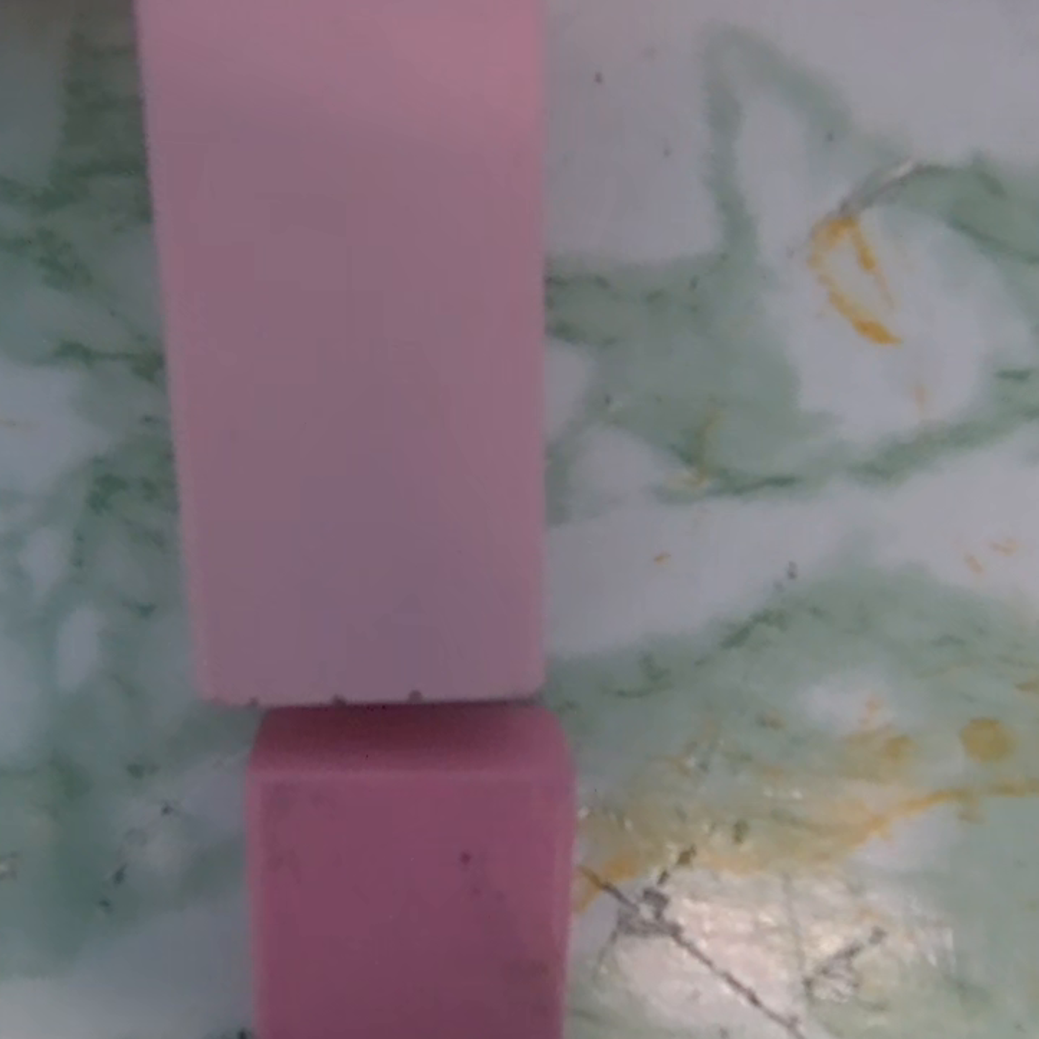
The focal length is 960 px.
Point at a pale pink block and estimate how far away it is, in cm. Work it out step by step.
Location: (408, 806)
Edge pixels: (256, 1031), (561, 1031)
Size in the image = 561 − 256 = 305 px
Real size ≈ 2.7 cm
Distance = focal length × real size / size in the image = 960 × 2.7 / 305 = 8.5 cm
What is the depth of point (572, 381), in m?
0.088
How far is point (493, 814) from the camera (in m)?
0.081
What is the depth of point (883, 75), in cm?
8.2
